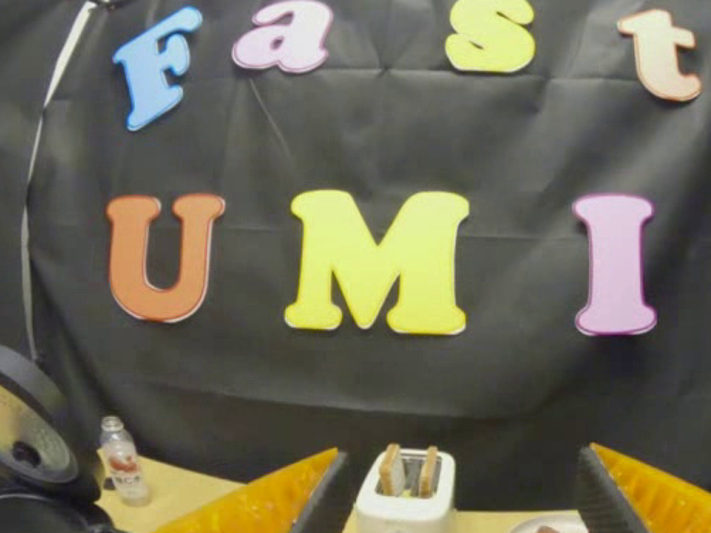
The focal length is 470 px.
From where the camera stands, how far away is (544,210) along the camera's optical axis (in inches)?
32.34

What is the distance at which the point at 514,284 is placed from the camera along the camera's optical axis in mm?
823

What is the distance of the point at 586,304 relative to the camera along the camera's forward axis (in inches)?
30.71

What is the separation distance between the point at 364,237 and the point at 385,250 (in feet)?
0.169

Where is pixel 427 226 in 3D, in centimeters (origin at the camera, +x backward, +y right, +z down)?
(-87.2, 13.9, -8.9)

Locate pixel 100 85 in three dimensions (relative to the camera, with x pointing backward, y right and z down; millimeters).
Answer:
(-941, -684, -510)

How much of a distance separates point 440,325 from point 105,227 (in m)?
0.785

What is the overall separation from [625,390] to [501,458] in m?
0.293

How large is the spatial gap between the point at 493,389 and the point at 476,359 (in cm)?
7.5

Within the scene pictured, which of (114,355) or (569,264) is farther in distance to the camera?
(114,355)

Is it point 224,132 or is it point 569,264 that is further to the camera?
point 224,132

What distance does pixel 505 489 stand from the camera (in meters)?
0.785

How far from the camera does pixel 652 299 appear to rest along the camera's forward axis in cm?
74.8

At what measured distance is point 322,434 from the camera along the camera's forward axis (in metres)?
0.875

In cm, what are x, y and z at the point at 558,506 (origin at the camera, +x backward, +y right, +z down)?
(-75.4, 39.3, 57.4)

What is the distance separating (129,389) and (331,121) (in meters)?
0.813

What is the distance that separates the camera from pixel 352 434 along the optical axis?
0.864 m

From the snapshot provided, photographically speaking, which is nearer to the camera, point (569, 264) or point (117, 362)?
point (569, 264)

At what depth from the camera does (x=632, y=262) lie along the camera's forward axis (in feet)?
2.494

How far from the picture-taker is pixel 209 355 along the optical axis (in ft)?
3.039

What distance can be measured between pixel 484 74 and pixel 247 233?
630 millimetres
